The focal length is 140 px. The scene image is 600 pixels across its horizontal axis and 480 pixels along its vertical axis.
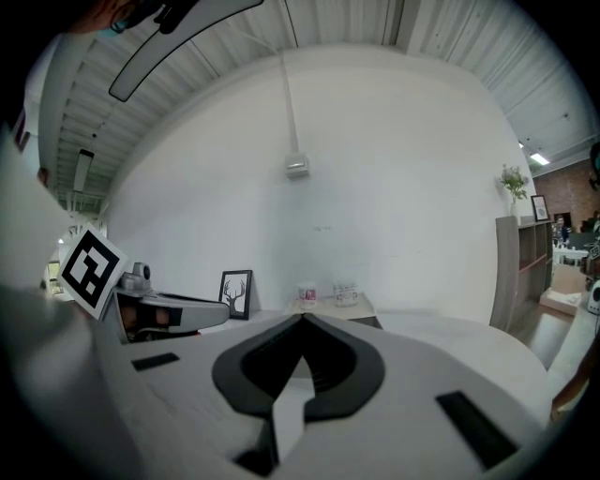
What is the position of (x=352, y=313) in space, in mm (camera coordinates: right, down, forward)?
(129, 185, 330)

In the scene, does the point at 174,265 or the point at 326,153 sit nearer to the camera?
the point at 326,153

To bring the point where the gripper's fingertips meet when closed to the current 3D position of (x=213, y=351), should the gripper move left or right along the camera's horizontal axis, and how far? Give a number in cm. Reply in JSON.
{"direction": "left", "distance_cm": 3.5}

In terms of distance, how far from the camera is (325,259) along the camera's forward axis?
513 millimetres

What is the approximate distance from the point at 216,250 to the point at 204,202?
0.257 m

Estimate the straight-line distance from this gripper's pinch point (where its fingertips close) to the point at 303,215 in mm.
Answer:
449

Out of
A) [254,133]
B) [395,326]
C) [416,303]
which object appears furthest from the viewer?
[254,133]

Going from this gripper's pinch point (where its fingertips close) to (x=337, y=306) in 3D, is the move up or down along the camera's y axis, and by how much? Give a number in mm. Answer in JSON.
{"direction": "down", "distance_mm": 130}

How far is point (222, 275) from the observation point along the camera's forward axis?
57.8cm

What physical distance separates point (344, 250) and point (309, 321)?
0.436m

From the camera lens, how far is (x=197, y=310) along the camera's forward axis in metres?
0.116

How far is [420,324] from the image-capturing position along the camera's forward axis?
294 mm

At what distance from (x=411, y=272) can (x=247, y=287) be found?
0.637 m

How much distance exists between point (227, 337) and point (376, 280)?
52.8cm

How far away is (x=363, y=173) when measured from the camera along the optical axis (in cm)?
48.6

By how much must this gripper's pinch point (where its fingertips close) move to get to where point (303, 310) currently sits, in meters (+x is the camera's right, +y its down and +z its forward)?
(0.011, 0.147, 0.280)

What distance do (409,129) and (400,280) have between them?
0.654 m

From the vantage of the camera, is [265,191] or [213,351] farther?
[265,191]

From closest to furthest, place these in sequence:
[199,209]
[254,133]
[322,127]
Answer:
[322,127], [254,133], [199,209]

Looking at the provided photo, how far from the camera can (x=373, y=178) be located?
1.572ft

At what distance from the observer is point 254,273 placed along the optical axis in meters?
0.566

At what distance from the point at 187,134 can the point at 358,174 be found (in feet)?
3.810

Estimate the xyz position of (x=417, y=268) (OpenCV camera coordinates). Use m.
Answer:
(0.441, 0.103, 0.448)

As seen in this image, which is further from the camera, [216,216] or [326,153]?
[216,216]

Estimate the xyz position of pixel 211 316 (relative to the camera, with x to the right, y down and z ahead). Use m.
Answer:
(-0.098, 0.081, 0.128)

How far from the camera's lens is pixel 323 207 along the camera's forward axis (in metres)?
0.514

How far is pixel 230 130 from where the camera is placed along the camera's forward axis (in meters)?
0.606
